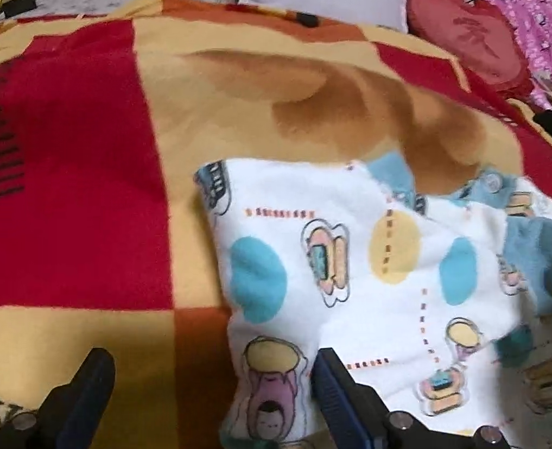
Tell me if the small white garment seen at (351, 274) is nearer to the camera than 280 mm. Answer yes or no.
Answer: yes
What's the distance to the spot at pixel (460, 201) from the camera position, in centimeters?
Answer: around 17.5 cm
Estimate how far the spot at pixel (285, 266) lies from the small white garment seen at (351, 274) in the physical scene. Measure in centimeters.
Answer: around 3.3 cm
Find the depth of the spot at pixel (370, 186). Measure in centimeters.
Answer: around 14.9 cm
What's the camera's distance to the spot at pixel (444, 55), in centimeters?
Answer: around 35.7 cm
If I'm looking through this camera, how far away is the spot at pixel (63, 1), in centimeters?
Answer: around 43.8 cm
